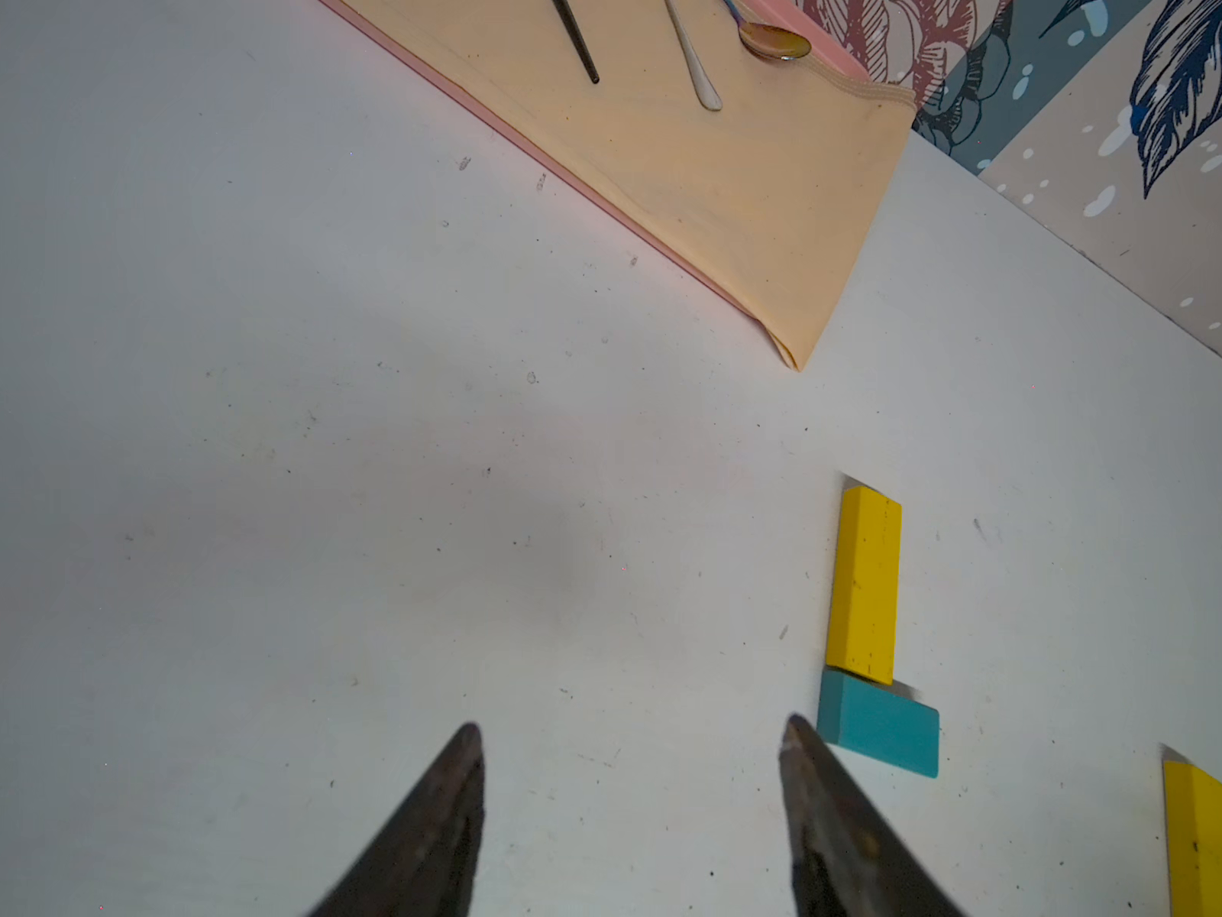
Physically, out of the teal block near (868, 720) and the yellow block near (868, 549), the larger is the yellow block.
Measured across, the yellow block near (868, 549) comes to three centimetres.
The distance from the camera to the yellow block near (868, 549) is twenty-seven centimetres.
